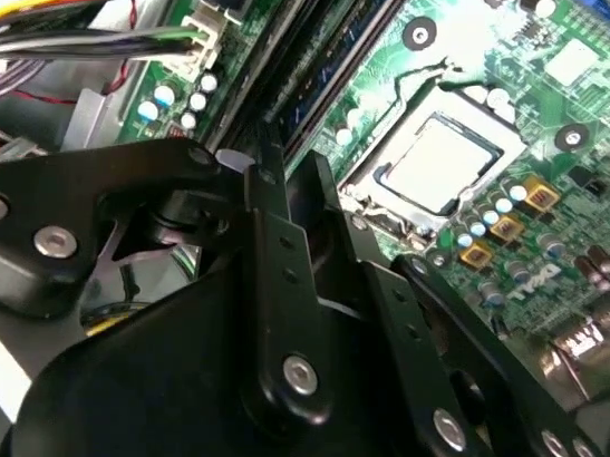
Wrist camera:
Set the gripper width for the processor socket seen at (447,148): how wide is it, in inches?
That'd be about 2.1in.
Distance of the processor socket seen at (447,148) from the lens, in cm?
Maybe 17.2cm.
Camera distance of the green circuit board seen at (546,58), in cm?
Depth: 15.5cm.
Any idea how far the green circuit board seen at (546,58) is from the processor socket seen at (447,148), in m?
Roughly 0.045m in a straight line.
